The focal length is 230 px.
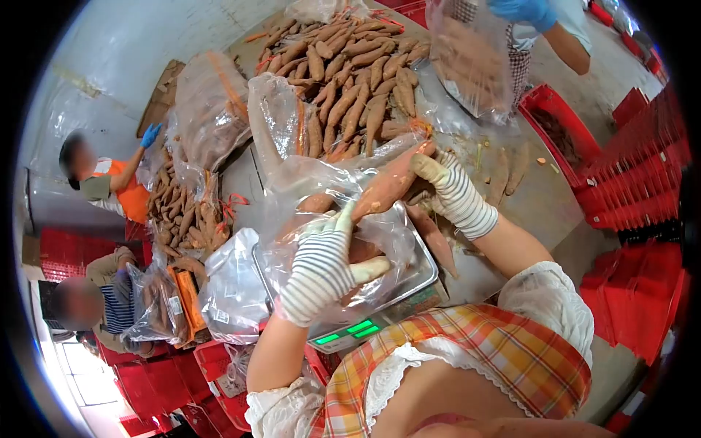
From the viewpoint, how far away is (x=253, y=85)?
55.4 centimetres

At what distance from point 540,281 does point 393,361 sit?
0.752 ft

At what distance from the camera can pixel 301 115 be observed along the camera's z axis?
556mm

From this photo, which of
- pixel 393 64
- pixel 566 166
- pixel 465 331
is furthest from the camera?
pixel 566 166

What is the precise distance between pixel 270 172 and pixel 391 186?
343mm

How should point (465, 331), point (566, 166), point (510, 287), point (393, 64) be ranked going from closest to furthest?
point (465, 331)
point (510, 287)
point (393, 64)
point (566, 166)

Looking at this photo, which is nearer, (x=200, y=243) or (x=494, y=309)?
(x=494, y=309)

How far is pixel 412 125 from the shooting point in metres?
0.494

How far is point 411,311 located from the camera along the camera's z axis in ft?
1.431

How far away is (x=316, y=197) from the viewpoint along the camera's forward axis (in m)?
0.394

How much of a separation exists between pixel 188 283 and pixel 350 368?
713 mm

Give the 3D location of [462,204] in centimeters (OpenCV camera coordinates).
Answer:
(13.0, -1.7, 25.3)

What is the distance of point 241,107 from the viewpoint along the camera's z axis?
565mm

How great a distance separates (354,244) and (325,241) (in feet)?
0.287

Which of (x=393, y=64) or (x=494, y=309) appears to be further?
(x=393, y=64)

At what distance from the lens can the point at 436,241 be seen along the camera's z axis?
17.87 inches

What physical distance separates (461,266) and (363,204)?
0.330 meters

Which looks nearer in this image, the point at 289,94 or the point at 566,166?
the point at 289,94

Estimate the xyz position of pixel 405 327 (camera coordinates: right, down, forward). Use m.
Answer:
(0.071, 0.155, 0.285)

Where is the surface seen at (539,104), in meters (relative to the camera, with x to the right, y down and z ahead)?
(1.181, -0.733, 0.926)

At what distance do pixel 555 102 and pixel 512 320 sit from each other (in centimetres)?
160.7

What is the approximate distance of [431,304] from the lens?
0.437m

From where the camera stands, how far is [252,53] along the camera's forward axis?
81.6cm
